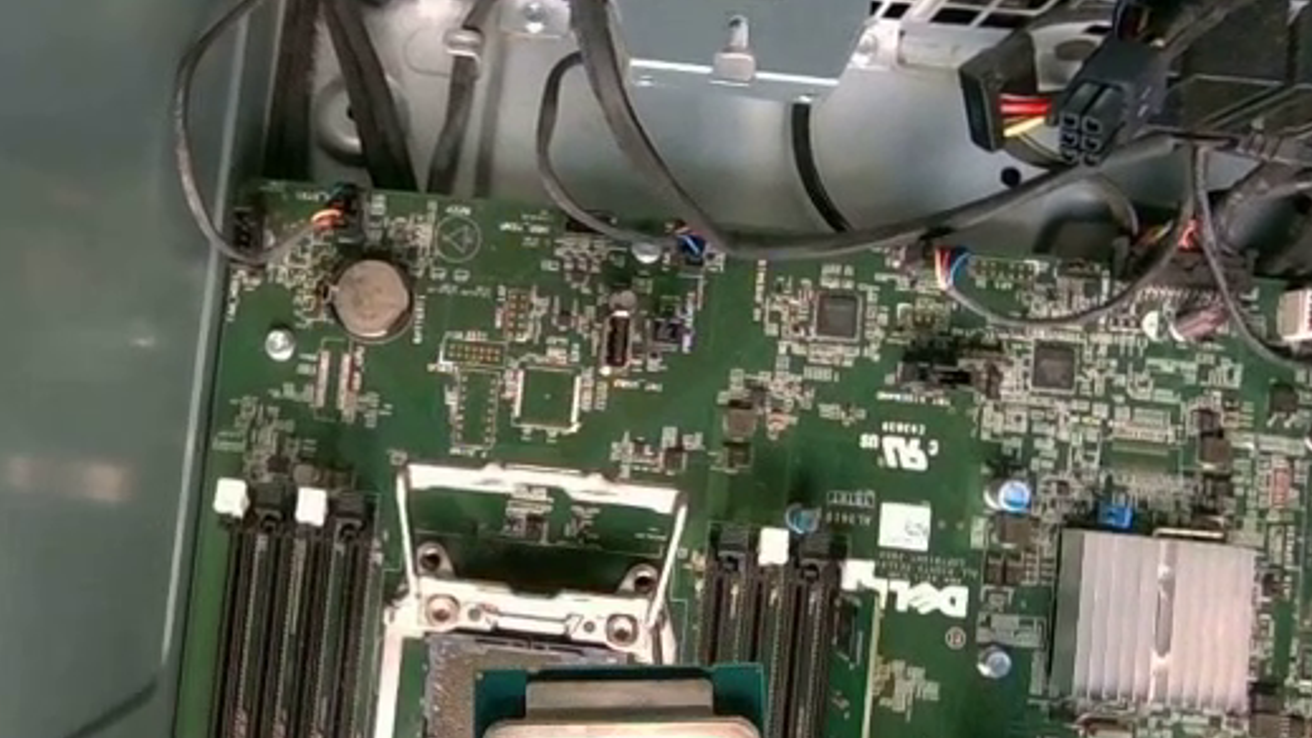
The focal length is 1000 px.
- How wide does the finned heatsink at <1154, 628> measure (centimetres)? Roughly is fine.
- Approx. 5 centimetres.
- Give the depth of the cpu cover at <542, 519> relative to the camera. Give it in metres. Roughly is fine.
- Approx. 0.26 metres.
